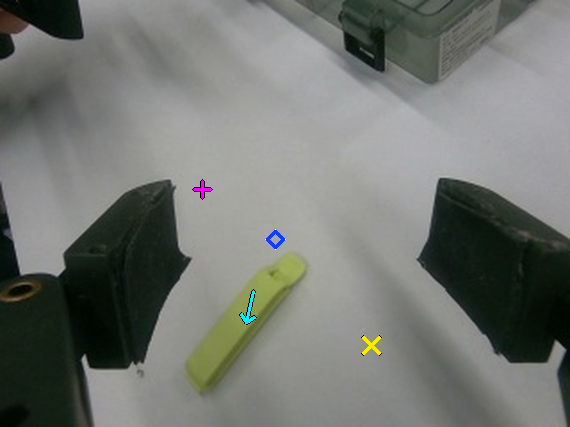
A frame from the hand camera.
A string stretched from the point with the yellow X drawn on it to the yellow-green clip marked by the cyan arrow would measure 1.9 in.
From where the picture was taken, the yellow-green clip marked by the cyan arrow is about 6.1 in away.
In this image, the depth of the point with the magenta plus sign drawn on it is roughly 8.1 in.
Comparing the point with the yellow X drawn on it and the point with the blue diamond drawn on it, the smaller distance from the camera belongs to the point with the yellow X drawn on it.
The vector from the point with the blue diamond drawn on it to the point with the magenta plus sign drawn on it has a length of 2.1 in.
